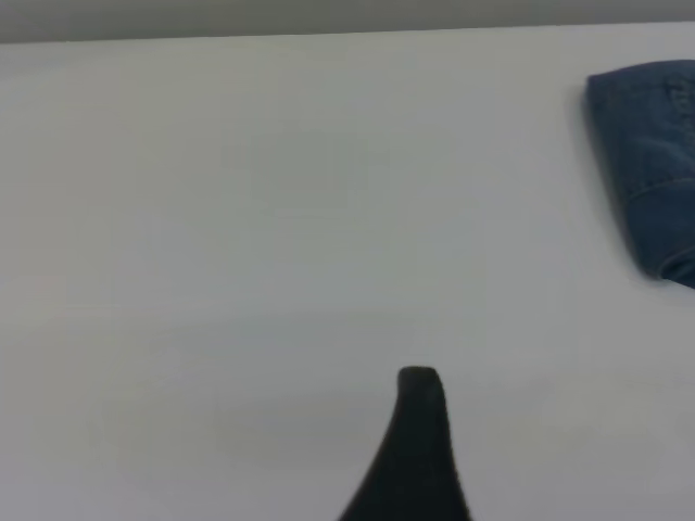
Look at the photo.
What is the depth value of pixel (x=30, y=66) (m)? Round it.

Approximately 0.65 m.

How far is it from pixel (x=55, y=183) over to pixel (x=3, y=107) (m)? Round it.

Straight line: 0.12 m.

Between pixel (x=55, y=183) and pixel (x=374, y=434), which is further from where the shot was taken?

Pixel (x=55, y=183) is more distant.

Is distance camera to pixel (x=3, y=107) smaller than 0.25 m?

no

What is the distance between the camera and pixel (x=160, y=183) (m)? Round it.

Close to 0.56 m.

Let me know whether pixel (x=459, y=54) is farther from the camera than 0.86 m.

no

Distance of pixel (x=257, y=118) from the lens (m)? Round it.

0.60 m.

